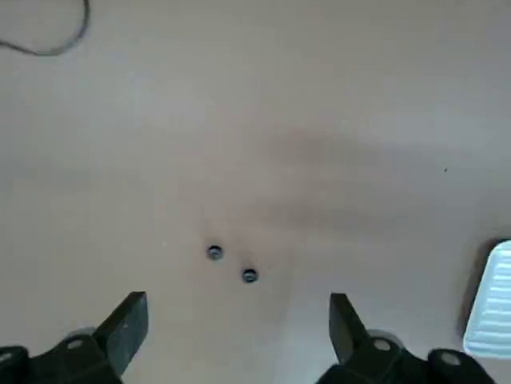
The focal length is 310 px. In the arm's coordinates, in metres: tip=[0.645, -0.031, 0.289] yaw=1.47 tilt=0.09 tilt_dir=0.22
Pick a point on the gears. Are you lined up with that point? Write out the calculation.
Gears: pixel (213, 254)
Going straight down, the gripper lands at: (248, 190)
Error right in the picture ≈ -0.054 m
Error up in the picture ≈ -0.095 m
Picture right, in the arm's axes = (cos(yaw), sin(yaw)) = (cos(1.47), sin(1.47)) = (0.101, 0.995)
Picture up, in the arm's axes = (-sin(yaw), cos(yaw)) = (-0.995, 0.101)
Move = error right · picture right + error up · picture up = -0.054 · (0.101, 0.995) + (-0.095) · (-0.995, 0.101) = (0.089, -0.063) m
Goal = tip + move = (0.645, -0.031) + (0.089, -0.063) = (0.734, -0.094) m
Length of the move = √(0.089² + (-0.063)²) = 0.109 m
Lined up (within 0.02 m)? 0.109 ≥ 0.02, so no
